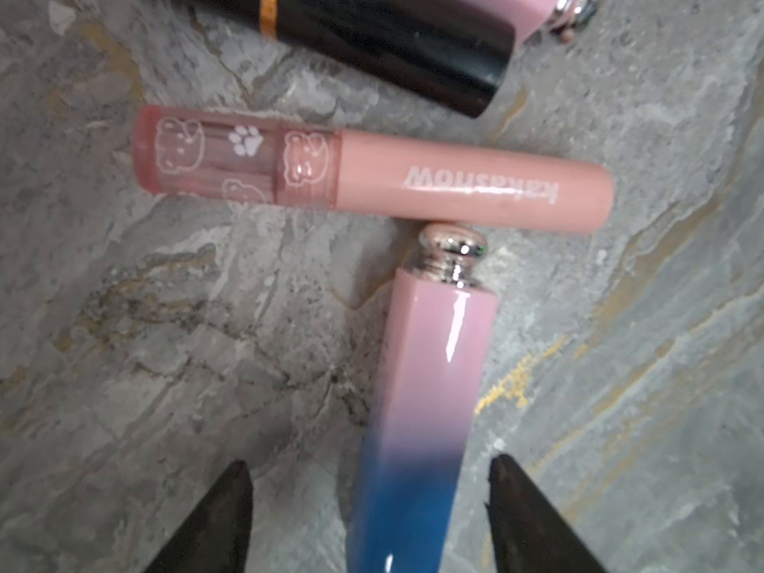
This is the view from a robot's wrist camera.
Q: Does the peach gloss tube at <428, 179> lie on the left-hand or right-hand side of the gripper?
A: right
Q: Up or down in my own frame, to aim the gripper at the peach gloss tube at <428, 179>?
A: Up.
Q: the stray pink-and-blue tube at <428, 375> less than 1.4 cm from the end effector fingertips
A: No.
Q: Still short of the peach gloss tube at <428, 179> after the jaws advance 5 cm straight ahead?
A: No.
